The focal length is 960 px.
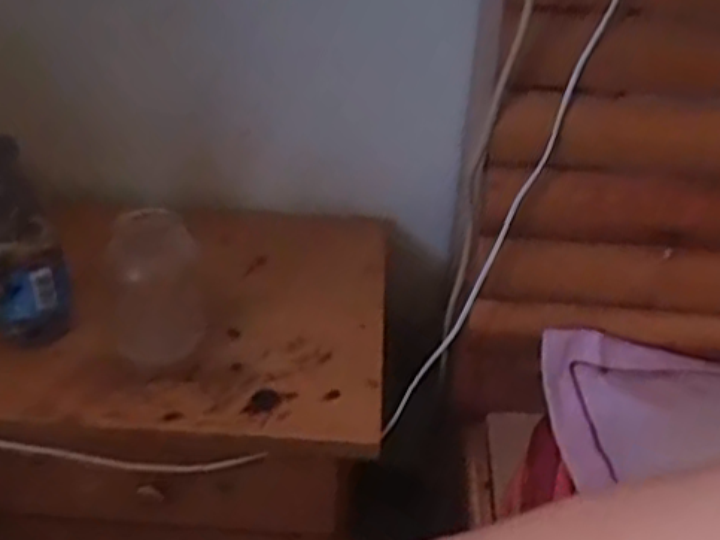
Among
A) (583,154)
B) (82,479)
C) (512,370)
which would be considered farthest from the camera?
(512,370)

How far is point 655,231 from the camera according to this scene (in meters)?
0.726

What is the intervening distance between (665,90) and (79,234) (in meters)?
0.463

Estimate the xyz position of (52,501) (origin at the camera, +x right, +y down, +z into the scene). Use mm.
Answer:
(-254, 192, 784)

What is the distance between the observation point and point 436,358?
34.61 inches

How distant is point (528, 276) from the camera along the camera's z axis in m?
0.825

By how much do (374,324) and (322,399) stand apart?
0.107 m

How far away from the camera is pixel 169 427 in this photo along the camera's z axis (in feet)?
2.546

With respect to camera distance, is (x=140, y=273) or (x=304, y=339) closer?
(x=140, y=273)

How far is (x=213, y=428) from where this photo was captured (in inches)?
30.59

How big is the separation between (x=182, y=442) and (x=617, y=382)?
0.364 m

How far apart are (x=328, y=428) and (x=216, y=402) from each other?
9.5 centimetres

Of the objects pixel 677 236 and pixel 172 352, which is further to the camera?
pixel 172 352

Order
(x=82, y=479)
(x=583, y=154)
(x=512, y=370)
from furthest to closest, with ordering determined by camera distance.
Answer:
1. (x=512, y=370)
2. (x=82, y=479)
3. (x=583, y=154)

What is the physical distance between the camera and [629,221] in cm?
71.4

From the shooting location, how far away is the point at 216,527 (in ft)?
2.583

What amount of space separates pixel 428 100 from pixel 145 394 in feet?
1.152

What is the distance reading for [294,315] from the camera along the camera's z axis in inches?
34.92

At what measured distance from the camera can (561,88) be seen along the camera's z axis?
67.8 cm

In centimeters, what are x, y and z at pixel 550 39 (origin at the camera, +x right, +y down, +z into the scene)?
(12.7, -15.3, 64.1)

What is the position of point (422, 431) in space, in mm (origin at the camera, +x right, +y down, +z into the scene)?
(62, 161, 958)

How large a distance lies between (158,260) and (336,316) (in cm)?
18.4
